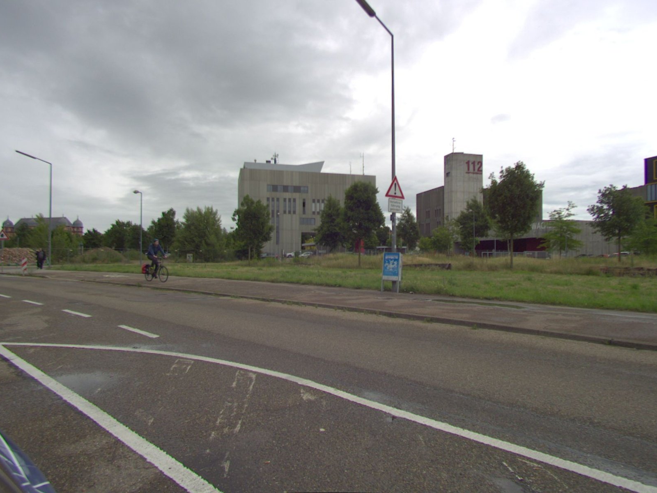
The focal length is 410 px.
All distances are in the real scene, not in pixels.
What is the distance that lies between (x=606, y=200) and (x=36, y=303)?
3835cm

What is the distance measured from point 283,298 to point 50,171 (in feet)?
101

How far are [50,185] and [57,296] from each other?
77.5 feet

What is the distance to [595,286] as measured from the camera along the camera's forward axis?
560 inches

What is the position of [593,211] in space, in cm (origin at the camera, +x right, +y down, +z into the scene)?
(2218, -284, 3409)

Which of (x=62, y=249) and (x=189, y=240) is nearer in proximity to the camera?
(x=62, y=249)

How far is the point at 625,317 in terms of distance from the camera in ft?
25.5

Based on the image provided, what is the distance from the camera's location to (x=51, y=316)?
9.72 metres

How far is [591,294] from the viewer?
1132 cm

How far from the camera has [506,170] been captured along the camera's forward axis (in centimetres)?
2466

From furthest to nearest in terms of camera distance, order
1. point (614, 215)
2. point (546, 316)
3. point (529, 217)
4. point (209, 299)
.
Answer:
point (614, 215), point (529, 217), point (209, 299), point (546, 316)

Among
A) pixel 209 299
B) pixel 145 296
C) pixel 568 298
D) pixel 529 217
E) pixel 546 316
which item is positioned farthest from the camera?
pixel 529 217

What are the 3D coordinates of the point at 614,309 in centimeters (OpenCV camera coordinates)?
(633, 136, 899)

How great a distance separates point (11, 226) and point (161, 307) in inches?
1038

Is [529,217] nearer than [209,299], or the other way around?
[209,299]

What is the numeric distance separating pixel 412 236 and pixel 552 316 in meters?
50.6

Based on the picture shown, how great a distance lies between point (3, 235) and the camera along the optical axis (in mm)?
29242

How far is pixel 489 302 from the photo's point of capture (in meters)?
10.7

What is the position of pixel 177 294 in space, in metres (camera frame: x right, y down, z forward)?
(-5.42, 1.68, 14.74)

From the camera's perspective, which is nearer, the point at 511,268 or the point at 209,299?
the point at 209,299

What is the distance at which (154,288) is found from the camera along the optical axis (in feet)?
54.7

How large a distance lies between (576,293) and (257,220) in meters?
32.3

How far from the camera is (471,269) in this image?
2651 cm
